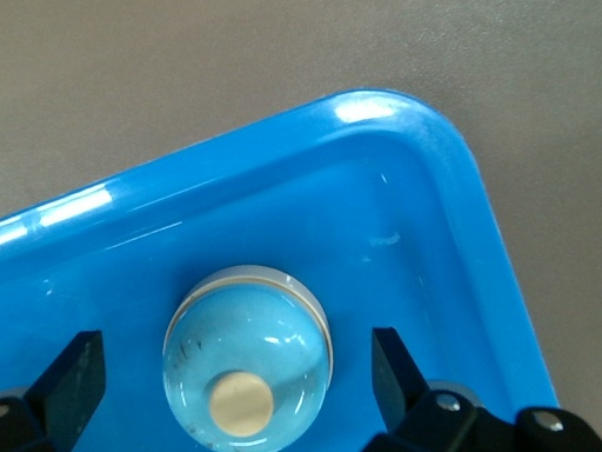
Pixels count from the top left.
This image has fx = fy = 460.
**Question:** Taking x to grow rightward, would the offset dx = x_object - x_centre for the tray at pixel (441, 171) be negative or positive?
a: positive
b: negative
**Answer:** a

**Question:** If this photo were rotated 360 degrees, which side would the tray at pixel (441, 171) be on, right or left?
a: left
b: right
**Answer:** b

